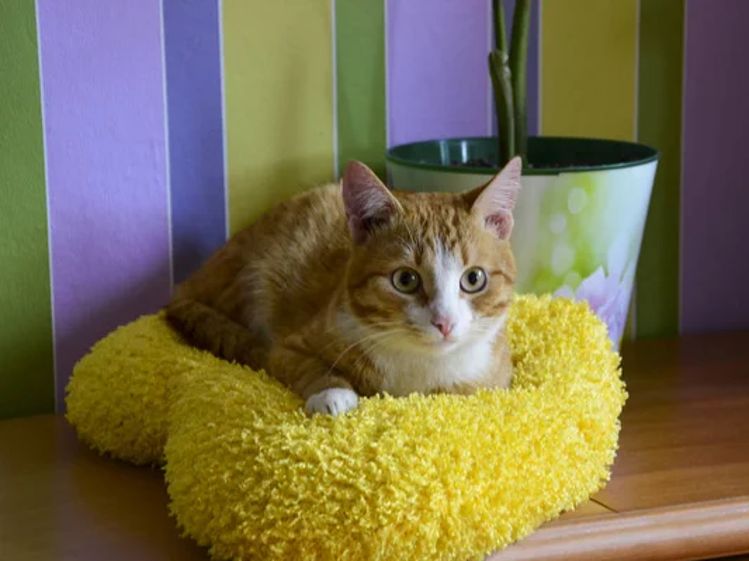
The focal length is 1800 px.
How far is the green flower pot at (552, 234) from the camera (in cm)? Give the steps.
Edge pixels: (386, 169), (656, 169)
True size: about 17.5 cm
Size in the image = 656 - 386 = 270 px
Distance = focal length * true size / size in the image = 1800 * 17.5 / 270 = 116.7 cm
